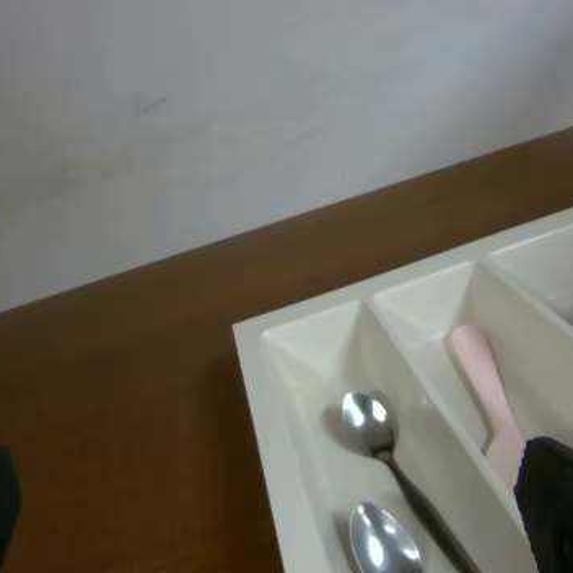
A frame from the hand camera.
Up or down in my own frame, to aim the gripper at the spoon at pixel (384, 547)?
down

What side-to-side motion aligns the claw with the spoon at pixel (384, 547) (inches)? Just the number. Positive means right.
2.0

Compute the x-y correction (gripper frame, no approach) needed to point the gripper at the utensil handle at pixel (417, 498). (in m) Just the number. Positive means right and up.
0.075, -0.148

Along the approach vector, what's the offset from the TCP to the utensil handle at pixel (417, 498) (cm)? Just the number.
12.4

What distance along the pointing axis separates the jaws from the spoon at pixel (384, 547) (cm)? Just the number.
8.9

